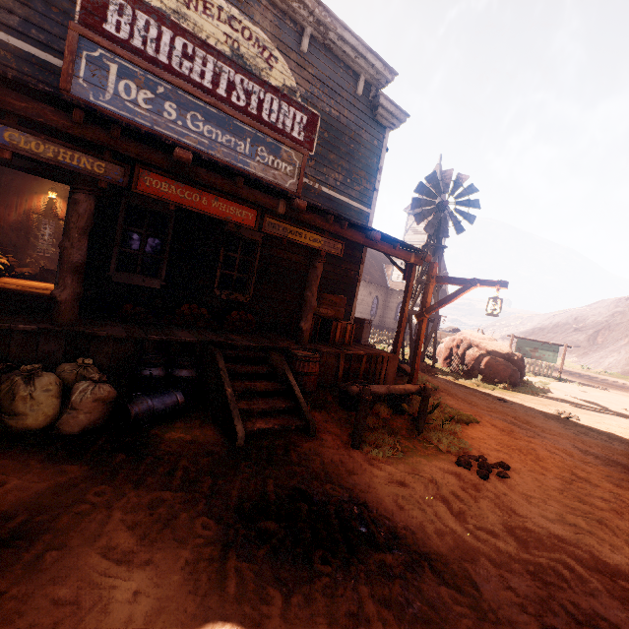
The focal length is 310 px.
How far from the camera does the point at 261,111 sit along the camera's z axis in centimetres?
728

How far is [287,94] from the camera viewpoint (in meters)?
7.59

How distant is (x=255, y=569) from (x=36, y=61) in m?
7.60

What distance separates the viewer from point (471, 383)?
39.6 ft

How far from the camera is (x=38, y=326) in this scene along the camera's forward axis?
3.99 m

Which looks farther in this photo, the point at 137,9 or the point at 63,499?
the point at 137,9

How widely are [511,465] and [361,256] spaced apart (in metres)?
6.53

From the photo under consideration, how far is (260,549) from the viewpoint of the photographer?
2.43 meters

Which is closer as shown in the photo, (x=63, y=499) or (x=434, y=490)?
(x=63, y=499)

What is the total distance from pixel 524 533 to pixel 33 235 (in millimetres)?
15233

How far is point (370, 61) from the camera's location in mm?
8555

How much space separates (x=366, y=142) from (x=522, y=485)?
900cm

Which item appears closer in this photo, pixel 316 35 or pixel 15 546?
pixel 15 546

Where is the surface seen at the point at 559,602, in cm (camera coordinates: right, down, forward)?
(193, 227, 248)

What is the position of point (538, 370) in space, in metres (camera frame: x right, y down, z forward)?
(13.82, 3.45, 19.37)

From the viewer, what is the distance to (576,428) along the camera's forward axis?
8.20 meters

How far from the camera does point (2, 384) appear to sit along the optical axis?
340 centimetres

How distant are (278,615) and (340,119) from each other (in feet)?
32.2

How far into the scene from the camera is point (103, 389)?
3811 millimetres

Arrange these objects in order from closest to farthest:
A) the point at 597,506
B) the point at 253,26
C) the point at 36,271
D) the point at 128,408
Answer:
the point at 128,408 < the point at 597,506 < the point at 253,26 < the point at 36,271

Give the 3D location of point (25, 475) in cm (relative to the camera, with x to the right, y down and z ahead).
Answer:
(-254, 142, 277)

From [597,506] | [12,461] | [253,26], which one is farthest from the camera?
[253,26]

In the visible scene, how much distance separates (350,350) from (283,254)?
3019 mm
